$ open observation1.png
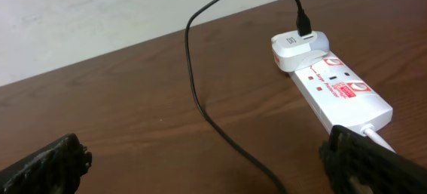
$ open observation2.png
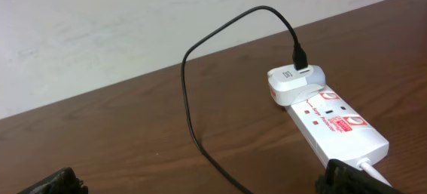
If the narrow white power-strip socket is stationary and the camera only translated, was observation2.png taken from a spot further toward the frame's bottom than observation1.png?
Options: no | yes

no

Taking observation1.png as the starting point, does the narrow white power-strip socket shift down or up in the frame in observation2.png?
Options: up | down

down

